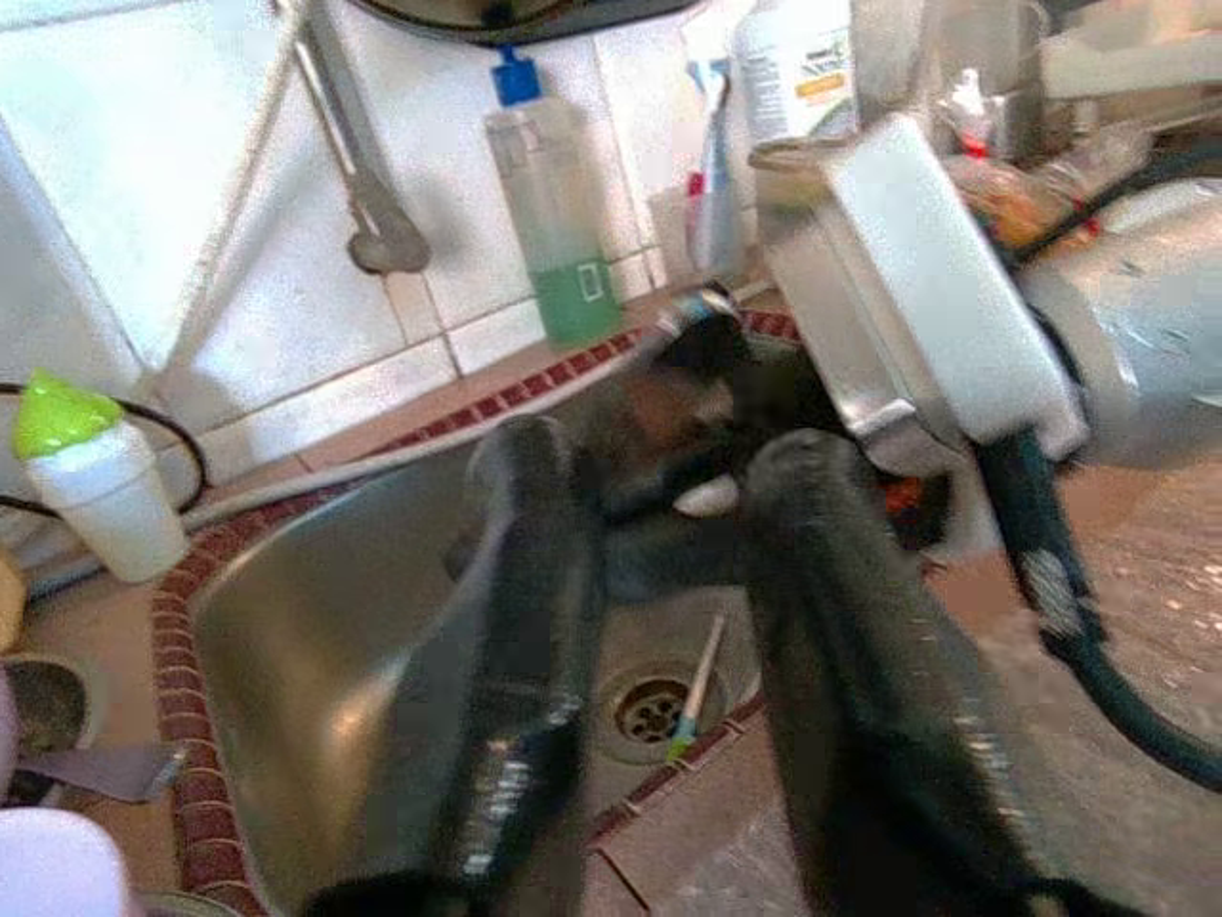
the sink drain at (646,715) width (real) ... 35 mm.
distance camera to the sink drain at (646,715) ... 459 mm.
